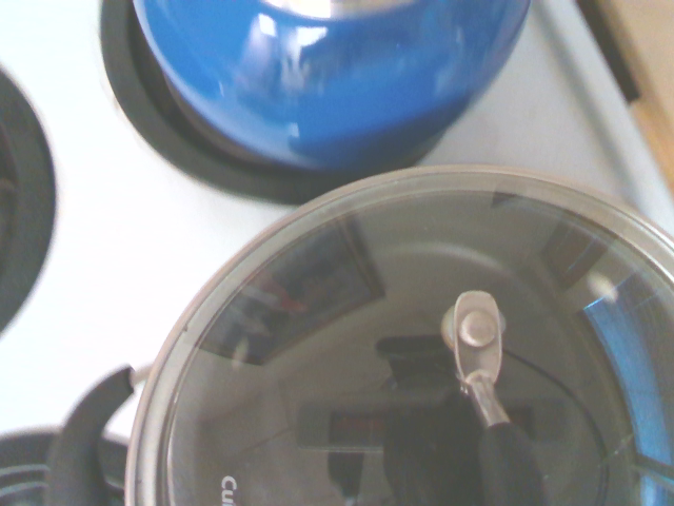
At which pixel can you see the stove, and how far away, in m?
(96, 254), 0.306 m

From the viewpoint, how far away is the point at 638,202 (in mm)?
327

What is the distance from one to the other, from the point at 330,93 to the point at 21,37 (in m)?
0.182

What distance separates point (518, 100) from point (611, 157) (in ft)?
0.181

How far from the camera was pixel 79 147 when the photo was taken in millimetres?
310

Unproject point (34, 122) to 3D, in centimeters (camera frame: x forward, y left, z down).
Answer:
(30.8, 14.5, -5.9)

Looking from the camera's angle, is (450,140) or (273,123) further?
(450,140)

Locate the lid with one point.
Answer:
[420,348]

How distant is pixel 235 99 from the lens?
0.231m

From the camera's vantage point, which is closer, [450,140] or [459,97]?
[459,97]

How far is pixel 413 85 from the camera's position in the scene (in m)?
0.226

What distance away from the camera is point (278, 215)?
31.5 cm

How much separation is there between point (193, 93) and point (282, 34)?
50mm

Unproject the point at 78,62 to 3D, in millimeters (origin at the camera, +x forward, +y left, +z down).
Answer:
(313, 126, -90)

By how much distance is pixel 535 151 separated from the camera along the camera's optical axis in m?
0.327

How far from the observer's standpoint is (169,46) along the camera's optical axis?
9.03 inches

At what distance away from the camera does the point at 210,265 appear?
310mm

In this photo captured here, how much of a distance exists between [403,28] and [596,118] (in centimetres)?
16.2

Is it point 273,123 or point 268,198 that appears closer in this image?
point 273,123
